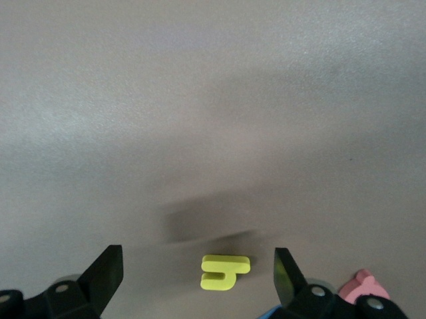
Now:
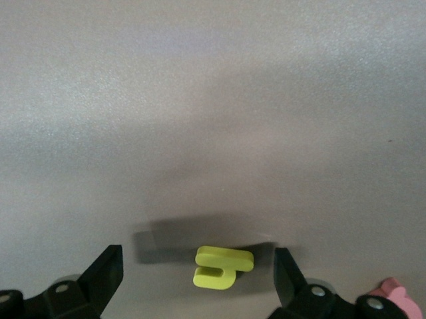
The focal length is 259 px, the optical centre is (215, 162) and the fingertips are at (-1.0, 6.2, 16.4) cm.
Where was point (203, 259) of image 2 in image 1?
[208, 266]
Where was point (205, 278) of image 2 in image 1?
[210, 282]
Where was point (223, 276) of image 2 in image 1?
[226, 278]
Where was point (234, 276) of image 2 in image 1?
[235, 278]
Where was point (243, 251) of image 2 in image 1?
[242, 256]
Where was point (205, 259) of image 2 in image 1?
[209, 266]
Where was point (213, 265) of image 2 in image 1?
[216, 270]
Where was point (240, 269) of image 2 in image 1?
[239, 272]
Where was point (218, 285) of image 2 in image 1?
[221, 287]
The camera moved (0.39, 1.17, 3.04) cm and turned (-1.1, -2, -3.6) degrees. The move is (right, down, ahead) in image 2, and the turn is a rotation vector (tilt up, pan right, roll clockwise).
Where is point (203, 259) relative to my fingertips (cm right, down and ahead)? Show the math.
Match in image 1: (208, 266)
Lens distortion: small
With the camera's turn undone = (208, 266) rotated by (1.1, 2, 3.6) degrees = (211, 260)
Disparity in x = 211 − 203 = 8 px, too small to triangulate
Depth by eye ≈ 14.8 cm
Right of the camera = (x − centre x) × depth ÷ focal length = (203 − 215) × 14.8 ÷ 259 = -0.7 cm
Down from the camera = (y − centre y) × depth ÷ focal length = (259 − 162) × 14.8 ÷ 259 = 5.5 cm
From the fingertips = (right, down, depth) − fingertips = (-0.7, 5.5, 14.8) − (-1.0, 6.2, 16.4) = (0.3, -0.7, -1.6) cm
If I closed now, would that point be between the fingertips? yes
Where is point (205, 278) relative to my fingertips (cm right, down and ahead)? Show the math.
Match in image 1: (210, 282)
Lens distortion: small
With the camera's turn undone = (210, 282) rotated by (1.1, 2, 3.6) degrees = (212, 276)
Disparity in x = 212 − 205 = 7 px, too small to triangulate
Depth by eye ≈ 15.1 cm
Right of the camera = (x − centre x) × depth ÷ focal length = (205 − 215) × 15.1 ÷ 259 = -0.6 cm
Down from the camera = (y − centre y) × depth ÷ focal length = (278 − 162) × 15.1 ÷ 259 = 6.8 cm
From the fingertips = (right, down, depth) − fingertips = (-0.6, 6.8, 15.1) − (-1.0, 6.2, 16.4) = (0.4, 0.6, -1.3) cm
If I closed now, would that point be between the fingertips? yes
